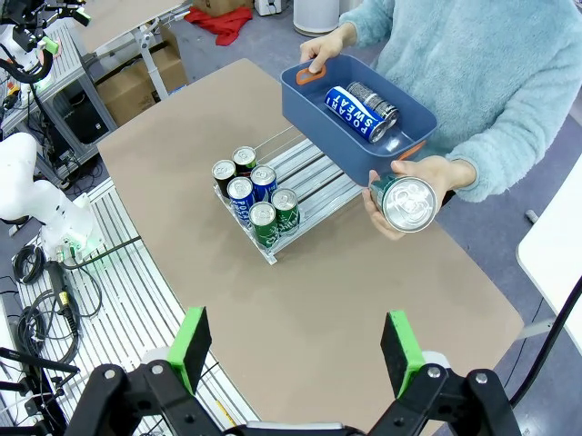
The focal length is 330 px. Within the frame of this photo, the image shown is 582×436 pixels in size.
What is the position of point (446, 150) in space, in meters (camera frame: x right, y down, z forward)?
(0.353, -0.171, 0.669)

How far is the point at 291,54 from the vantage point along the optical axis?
2.295 meters

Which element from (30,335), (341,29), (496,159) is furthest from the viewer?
(30,335)

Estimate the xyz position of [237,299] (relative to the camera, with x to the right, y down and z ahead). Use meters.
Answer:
(-0.115, 0.160, 0.692)

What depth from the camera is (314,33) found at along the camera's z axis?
2341 millimetres

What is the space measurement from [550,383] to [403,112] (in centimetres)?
181.7

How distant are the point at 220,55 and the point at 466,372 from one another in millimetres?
2598

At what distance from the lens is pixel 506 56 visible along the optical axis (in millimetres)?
457

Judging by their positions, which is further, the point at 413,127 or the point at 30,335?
the point at 30,335

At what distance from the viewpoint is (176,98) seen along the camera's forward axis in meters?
0.970

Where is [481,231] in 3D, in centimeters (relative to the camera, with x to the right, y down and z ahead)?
(111.4, 3.1, 168.7)

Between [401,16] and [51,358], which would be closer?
[401,16]

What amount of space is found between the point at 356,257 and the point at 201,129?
572mm

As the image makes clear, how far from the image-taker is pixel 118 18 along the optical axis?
1350 mm

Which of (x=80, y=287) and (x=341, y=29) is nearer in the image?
(x=341, y=29)

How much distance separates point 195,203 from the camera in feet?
2.622

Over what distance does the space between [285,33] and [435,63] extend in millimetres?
2295

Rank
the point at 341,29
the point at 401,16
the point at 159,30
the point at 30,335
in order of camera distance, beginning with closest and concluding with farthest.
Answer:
the point at 401,16 < the point at 341,29 < the point at 30,335 < the point at 159,30

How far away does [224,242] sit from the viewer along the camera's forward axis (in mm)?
752

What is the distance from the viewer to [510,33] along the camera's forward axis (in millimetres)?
424

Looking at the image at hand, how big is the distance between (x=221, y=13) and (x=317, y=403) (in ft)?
9.859

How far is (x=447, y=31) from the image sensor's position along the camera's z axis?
1.672ft

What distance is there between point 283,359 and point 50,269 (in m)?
0.763
